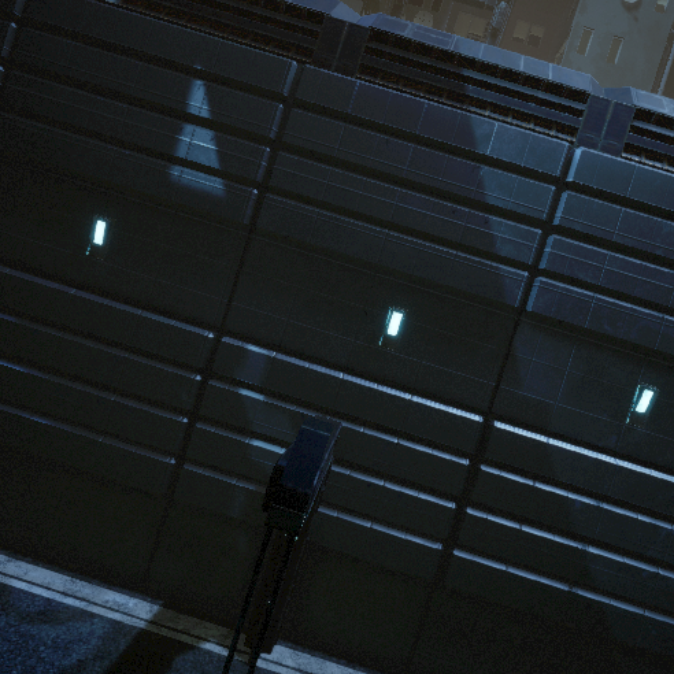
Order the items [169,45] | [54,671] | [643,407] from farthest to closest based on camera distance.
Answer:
[169,45]
[643,407]
[54,671]

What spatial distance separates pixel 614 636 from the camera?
8.58 meters

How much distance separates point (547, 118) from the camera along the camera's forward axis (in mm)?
9241

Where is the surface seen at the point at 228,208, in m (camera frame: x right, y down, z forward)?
(-2.25, -2.69, 9.49)

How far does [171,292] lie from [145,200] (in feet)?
6.77

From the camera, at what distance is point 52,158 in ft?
32.4

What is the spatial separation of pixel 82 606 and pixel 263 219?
862cm

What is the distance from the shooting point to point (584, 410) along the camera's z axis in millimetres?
8886

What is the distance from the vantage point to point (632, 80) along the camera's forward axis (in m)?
20.5

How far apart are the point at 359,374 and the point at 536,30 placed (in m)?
27.2

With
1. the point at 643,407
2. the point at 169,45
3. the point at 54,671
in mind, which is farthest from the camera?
the point at 169,45

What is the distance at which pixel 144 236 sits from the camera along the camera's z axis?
9.90 meters

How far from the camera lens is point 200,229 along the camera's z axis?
9.77 meters

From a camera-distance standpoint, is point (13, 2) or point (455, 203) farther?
point (13, 2)

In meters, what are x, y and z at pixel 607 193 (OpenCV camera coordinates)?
(5.63, -2.96, 8.70)

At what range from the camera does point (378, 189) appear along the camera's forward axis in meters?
9.16

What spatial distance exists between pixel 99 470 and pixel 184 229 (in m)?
5.46

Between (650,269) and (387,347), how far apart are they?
5662 mm

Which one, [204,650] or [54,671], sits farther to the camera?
[204,650]

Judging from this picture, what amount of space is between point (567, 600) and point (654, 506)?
8.73 feet

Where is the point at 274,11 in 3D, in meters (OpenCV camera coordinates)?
(-1.34, -7.26, 10.05)

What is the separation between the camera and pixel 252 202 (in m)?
9.48
